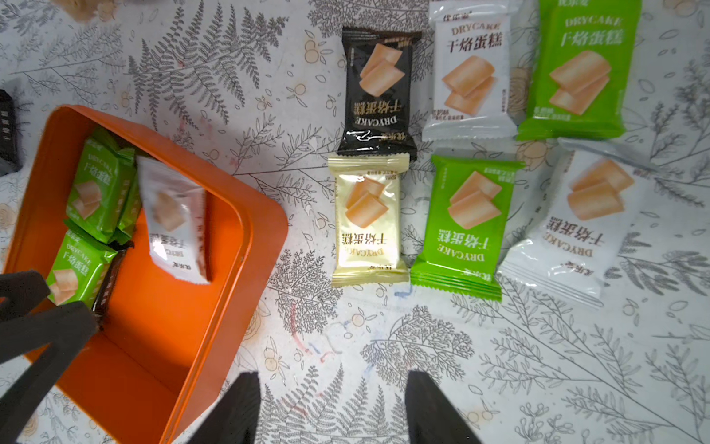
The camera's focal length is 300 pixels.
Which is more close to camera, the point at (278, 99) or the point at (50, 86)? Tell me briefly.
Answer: The nearer one is the point at (278, 99).
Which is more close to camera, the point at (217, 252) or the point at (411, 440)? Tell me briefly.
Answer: The nearer one is the point at (411, 440).
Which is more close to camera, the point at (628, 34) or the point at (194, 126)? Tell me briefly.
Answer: The nearer one is the point at (628, 34).
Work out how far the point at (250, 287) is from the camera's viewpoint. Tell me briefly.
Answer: That's 20.4 centimeters.
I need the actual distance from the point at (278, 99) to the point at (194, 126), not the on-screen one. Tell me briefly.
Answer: Just about 7.9 centimeters.
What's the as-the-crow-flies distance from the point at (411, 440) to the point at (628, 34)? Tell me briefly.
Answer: About 21.8 centimeters.
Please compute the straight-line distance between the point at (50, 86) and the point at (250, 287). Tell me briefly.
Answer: ~29.5 centimeters
